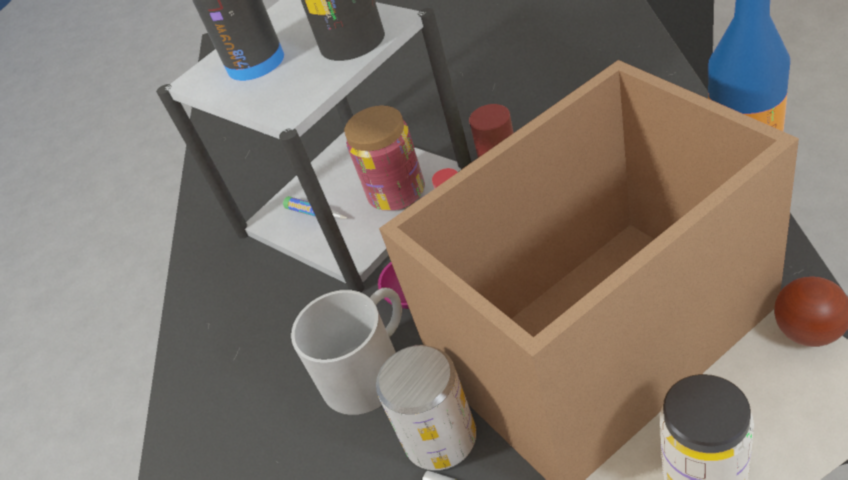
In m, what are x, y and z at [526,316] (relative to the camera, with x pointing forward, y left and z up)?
(0.881, -0.112, -0.084)

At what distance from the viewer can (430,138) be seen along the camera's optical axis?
45.02 inches

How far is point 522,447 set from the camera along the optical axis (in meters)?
0.750

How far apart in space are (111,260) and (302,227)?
1583 millimetres

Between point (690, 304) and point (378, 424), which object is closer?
point (690, 304)

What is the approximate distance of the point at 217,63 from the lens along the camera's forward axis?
93.9 centimetres

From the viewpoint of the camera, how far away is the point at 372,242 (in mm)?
1005

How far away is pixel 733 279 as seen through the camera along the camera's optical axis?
2.374 ft

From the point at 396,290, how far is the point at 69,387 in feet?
4.912

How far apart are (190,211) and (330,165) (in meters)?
0.214

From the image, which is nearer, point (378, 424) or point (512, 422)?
point (512, 422)

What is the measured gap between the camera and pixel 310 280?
1.002 metres

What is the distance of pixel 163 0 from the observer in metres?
3.627

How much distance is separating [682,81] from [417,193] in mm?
401

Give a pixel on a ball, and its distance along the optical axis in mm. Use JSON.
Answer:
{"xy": [812, 311], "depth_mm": 737}

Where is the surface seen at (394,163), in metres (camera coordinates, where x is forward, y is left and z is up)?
(0.979, 0.036, 0.093)

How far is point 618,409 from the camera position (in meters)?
0.709

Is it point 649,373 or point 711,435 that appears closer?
point 711,435
